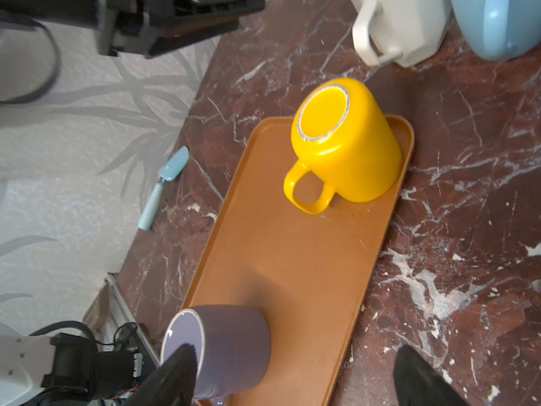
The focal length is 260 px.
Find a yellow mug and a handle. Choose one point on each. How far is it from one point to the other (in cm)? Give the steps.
Yellow mug: at (342, 138), depth ≈ 20.5 cm
Handle: at (299, 170), depth ≈ 24.4 cm
Gap in the image plane ≈ 3.8 cm
Depth gap = 24.4 - 20.5 = 3.9 cm
Total distance = √(gap in the image plane² + depth gap²) = √(3.8² + 3.9²) = 5.4 cm
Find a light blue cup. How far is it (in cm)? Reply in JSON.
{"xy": [505, 9], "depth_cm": 16.6}
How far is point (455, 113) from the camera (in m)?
0.25
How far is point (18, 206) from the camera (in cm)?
53.5
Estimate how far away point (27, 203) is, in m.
0.54
